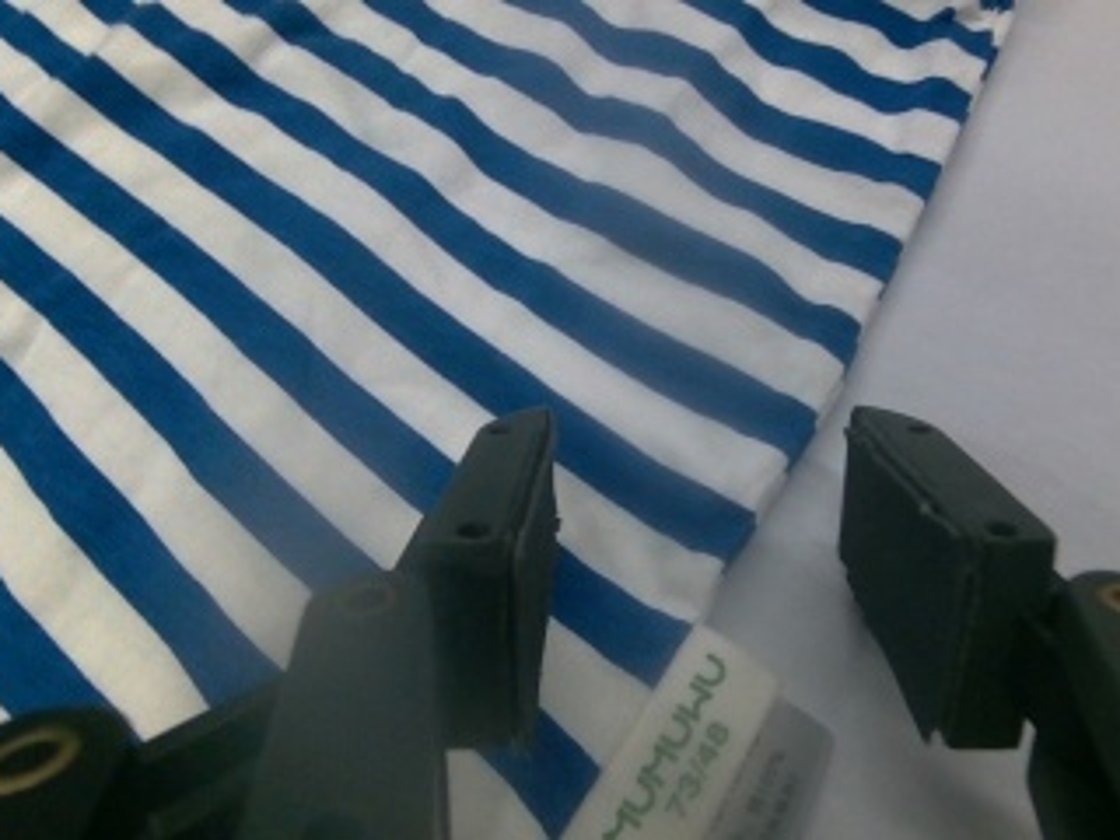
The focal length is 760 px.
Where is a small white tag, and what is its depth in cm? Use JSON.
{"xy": [666, 782], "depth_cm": 9.4}
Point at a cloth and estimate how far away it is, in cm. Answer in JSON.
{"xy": [302, 232], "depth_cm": 14.0}
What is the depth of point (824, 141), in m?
0.139
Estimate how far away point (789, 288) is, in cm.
12.5
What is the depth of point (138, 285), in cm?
13.9
